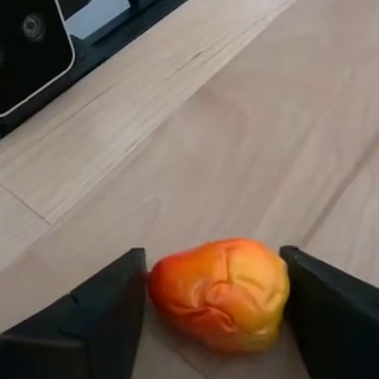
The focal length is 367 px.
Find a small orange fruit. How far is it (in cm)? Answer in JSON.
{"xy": [220, 294], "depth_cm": 8.6}
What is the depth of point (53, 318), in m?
0.063
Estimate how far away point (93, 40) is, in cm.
16.1
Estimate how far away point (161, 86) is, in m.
0.152
